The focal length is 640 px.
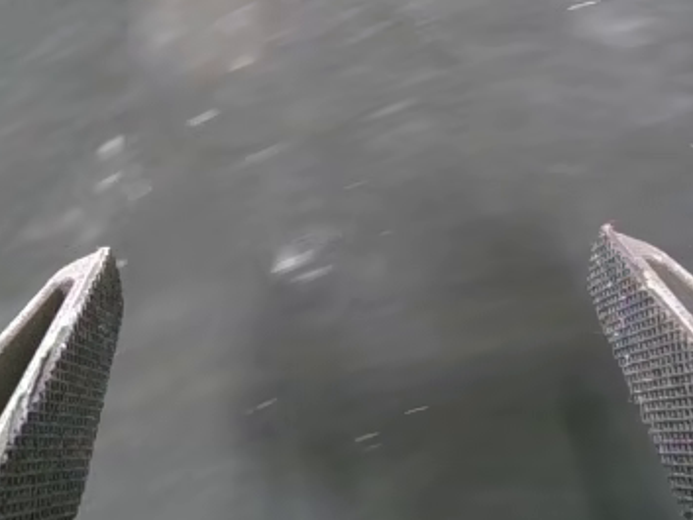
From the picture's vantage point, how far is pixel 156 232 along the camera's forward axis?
250 millimetres

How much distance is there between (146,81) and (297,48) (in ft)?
0.235

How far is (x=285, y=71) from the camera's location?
289mm

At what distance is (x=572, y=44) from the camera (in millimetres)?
290

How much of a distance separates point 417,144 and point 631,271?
0.546 ft

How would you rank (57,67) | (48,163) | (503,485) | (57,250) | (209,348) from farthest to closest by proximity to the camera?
(57,67), (48,163), (57,250), (209,348), (503,485)

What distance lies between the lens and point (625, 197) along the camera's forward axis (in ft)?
0.823

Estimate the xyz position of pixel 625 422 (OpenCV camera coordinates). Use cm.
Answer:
(9.0, 5.3, 21.0)

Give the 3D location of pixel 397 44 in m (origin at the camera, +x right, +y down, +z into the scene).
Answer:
(0.023, -0.098, 0.294)

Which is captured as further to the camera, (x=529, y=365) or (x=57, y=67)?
(x=57, y=67)

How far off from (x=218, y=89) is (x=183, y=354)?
0.126 meters

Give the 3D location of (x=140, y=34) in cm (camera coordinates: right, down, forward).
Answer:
(-10.0, -10.9, 30.4)

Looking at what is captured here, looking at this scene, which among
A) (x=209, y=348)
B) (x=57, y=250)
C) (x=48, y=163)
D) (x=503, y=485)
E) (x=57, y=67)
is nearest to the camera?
(x=503, y=485)

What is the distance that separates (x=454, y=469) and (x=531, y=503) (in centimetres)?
2.5

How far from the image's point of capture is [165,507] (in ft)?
0.655

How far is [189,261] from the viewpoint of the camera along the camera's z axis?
24.3 centimetres

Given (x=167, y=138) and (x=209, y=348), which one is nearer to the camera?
(x=209, y=348)

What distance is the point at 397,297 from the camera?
234 millimetres

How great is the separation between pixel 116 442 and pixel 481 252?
0.485ft

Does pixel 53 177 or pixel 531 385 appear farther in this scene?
pixel 53 177

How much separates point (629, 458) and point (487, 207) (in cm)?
10.2

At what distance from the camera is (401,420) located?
21.2 centimetres

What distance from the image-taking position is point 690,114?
0.883 feet
